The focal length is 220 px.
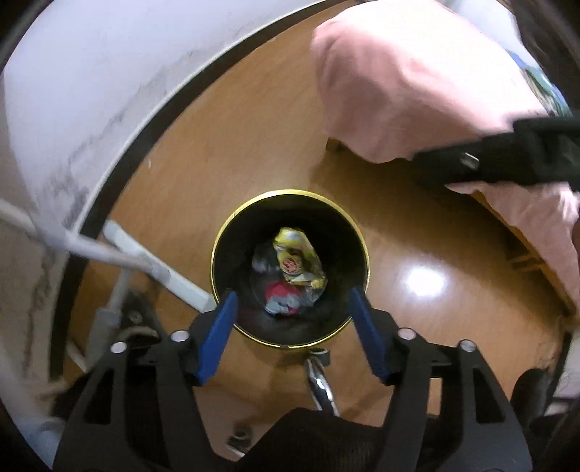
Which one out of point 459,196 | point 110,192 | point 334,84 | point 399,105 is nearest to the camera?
point 399,105

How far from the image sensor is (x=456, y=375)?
5.3 centimetres

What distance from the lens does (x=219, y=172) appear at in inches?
25.96

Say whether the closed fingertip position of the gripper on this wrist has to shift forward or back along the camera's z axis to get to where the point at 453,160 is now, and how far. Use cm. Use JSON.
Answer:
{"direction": "back", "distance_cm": 5.4}

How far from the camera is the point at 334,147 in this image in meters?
0.686

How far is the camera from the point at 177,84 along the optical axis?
61.4 centimetres

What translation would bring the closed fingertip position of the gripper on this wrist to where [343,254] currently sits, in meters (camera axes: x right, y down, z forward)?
(0.105, 0.003, 0.305)

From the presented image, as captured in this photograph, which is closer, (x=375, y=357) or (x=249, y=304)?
(x=375, y=357)

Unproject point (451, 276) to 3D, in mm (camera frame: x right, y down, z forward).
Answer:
(544, 138, 603)

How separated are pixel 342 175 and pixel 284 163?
0.185 m

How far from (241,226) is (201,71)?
758mm

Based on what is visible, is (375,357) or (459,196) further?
(459,196)

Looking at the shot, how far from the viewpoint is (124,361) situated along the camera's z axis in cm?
5.3

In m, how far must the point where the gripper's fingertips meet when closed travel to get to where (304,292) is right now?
0.391

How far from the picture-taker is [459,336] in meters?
0.549

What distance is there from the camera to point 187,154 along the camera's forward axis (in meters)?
0.674

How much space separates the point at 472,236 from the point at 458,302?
26.1cm

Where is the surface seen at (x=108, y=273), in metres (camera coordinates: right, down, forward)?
(-0.618, 0.127, 0.563)

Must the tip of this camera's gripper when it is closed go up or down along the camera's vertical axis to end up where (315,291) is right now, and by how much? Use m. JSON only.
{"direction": "down", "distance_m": 0.095}

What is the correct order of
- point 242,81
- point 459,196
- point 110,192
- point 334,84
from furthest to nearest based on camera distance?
point 242,81, point 459,196, point 110,192, point 334,84

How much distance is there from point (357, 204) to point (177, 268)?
22.14 inches

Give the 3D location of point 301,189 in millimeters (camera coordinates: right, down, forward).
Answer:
(33, -138, 655)

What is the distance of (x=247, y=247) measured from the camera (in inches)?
19.05

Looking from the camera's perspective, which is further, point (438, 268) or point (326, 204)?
point (438, 268)

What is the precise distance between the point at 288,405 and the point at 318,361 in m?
0.182

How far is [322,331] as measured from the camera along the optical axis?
361 mm

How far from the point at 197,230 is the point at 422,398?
2.126ft
